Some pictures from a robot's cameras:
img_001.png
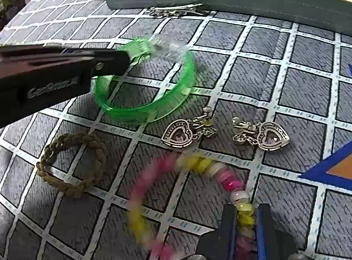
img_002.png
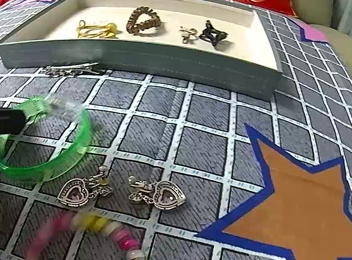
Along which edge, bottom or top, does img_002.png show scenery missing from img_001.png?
top
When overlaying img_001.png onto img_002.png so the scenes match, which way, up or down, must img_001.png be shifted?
down
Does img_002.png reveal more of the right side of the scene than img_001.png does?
yes
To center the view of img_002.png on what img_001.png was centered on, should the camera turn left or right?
left
